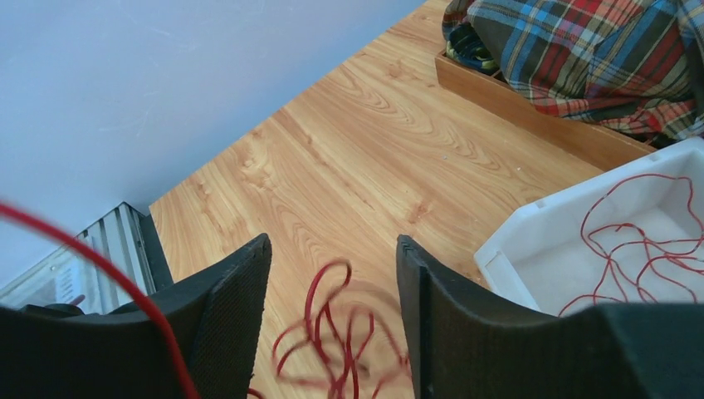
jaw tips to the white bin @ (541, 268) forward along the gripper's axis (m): 0.077
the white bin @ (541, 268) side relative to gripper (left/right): right
